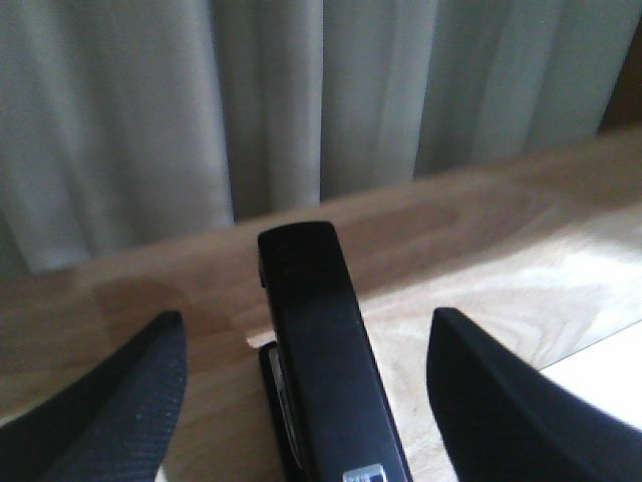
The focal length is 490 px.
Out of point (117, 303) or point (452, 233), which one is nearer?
point (117, 303)

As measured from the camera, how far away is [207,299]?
0.973 feet

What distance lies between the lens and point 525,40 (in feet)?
1.492

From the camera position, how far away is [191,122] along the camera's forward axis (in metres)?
0.392

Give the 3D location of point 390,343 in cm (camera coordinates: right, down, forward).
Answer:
(4.6, 6.9, 27.3)

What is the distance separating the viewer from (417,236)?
341 mm

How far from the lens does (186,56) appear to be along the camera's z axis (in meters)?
0.357

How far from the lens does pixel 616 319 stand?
28.6 cm

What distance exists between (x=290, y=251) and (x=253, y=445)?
0.096 m

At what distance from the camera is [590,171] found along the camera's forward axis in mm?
401

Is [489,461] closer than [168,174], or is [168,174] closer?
[489,461]

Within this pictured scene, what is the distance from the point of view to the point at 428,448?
228 millimetres

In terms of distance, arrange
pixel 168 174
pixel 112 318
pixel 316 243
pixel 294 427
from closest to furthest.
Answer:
pixel 294 427
pixel 316 243
pixel 112 318
pixel 168 174

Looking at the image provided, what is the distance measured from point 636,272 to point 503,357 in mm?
286

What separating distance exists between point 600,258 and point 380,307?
15.3 cm

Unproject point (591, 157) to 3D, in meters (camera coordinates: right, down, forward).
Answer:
(0.238, -0.051, 0.418)

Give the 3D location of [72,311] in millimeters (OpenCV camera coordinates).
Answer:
(-135, 54, 290)

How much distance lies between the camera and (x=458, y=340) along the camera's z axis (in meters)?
0.096

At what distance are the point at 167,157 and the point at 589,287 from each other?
12.41 inches

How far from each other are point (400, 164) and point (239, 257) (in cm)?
22.0

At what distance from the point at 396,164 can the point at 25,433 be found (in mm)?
437

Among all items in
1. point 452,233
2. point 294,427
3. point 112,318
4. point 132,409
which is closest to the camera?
point 132,409
